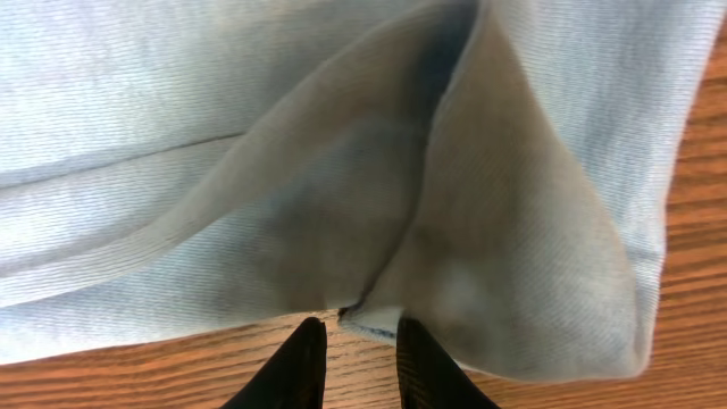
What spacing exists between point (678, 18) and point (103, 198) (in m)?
0.141

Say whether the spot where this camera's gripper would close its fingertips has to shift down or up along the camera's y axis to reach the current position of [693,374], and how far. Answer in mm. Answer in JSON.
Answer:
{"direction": "down", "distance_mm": 22}

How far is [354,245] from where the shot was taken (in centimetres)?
9.7

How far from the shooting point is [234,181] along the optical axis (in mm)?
89

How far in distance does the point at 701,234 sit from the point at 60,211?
172 mm

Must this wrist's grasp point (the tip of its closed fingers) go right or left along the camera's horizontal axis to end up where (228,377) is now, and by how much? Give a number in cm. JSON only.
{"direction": "left", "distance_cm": 4.1}

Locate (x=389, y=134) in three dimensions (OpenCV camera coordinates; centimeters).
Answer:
(0.7, -1.6, 8.9)

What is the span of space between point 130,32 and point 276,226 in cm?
5.4

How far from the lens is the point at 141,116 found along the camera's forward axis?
0.282ft

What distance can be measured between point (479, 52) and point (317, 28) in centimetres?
3.6

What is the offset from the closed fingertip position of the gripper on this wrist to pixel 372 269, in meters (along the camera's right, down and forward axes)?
(0.003, -0.017, 0.004)

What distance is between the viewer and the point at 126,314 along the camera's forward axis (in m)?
0.099

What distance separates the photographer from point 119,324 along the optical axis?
3.91 inches

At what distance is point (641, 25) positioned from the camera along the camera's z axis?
0.084 m

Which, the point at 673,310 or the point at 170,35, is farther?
the point at 673,310

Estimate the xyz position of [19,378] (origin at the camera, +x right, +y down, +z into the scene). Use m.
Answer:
(-0.104, 0.054, 0.112)

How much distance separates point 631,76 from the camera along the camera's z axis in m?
0.087

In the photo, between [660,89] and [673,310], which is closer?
[660,89]

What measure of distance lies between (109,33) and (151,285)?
61mm

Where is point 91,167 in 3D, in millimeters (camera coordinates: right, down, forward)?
(-66, -9, 89)

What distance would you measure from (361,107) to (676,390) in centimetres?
14.3

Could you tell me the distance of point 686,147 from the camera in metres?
0.095

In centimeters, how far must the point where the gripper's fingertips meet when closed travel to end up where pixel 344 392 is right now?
3.6

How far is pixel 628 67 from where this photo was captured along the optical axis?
86 mm
